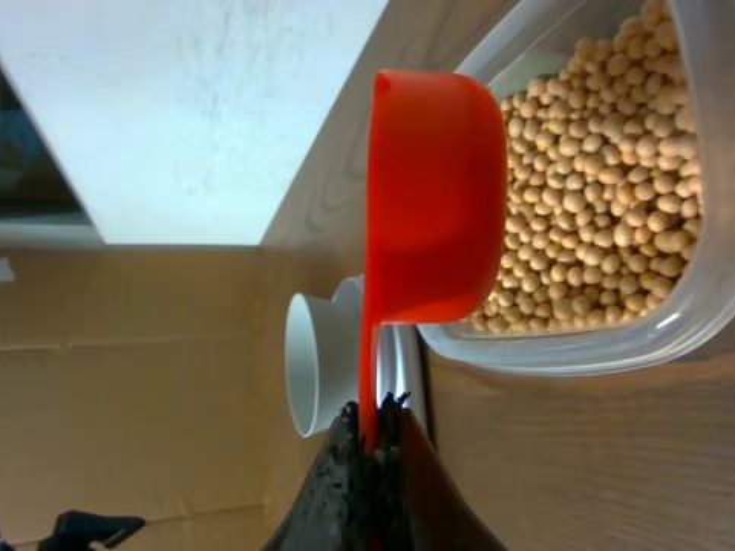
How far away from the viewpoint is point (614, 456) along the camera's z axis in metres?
0.221

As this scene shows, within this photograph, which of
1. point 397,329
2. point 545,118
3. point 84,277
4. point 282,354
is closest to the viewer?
point 545,118

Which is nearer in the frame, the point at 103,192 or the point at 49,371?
the point at 103,192

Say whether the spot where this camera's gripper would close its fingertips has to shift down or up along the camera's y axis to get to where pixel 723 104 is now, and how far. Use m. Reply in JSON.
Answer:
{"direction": "up", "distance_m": 0.070}

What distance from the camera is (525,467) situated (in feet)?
0.911

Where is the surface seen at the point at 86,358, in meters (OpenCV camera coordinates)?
(-0.618, 0.183, 1.079)

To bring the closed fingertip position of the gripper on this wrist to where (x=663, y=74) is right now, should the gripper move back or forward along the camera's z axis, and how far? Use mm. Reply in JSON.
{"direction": "forward", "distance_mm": 53}

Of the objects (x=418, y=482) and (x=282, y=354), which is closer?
(x=418, y=482)

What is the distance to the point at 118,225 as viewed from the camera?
3.427 ft

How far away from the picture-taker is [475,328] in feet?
0.722

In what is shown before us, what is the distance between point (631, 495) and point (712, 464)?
0.142ft

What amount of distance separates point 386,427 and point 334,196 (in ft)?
1.807

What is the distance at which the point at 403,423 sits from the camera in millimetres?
81

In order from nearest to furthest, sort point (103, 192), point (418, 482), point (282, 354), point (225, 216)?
1. point (418, 482)
2. point (103, 192)
3. point (282, 354)
4. point (225, 216)

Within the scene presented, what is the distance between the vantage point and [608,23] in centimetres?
15.7

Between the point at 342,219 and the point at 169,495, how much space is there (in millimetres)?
829

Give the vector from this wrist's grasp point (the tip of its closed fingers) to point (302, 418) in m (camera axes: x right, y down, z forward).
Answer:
(-0.055, 0.091, 0.339)

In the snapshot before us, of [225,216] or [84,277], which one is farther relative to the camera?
[84,277]

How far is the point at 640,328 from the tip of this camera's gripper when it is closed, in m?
0.082

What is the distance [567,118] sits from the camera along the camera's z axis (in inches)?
7.04

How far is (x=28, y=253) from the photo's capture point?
1.081 m

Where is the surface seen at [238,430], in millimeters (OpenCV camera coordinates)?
(-299, 359, 1143)

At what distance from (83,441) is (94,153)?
25.94 inches

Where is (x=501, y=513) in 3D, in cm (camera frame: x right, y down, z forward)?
(8.1, 14.3, 30.0)

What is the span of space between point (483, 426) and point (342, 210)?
34.1cm

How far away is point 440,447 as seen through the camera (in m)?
0.370

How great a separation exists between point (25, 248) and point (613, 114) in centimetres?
124.1
